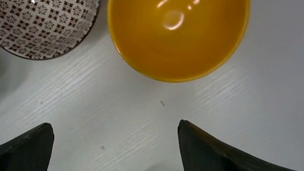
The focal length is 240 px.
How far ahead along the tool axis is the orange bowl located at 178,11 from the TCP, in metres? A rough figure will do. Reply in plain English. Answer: In the pointing direction, the distance still to close between the jaws and the orange bowl located at 178,11 is 0.13 metres.
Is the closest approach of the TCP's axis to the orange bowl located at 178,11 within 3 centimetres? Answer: no
